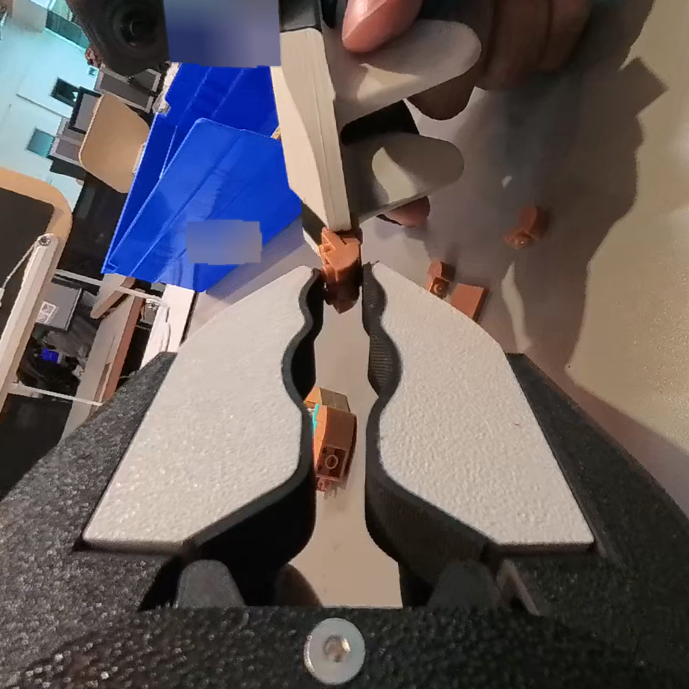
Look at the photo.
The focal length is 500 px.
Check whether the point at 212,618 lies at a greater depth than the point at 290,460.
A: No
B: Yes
A
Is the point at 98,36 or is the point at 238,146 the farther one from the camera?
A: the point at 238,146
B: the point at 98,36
A
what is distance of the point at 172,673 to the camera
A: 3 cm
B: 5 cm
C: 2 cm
B
